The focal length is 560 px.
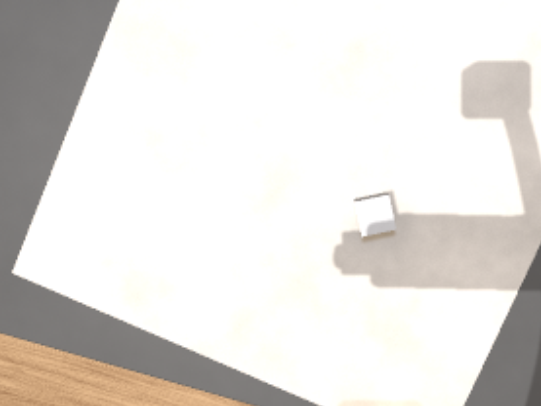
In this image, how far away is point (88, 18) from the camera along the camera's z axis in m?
0.39

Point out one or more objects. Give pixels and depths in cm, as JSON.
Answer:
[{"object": "block", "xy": [374, 213], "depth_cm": 35.4}]

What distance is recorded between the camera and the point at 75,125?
1.302 ft

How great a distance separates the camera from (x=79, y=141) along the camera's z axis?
0.40 metres

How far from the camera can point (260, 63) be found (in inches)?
14.73
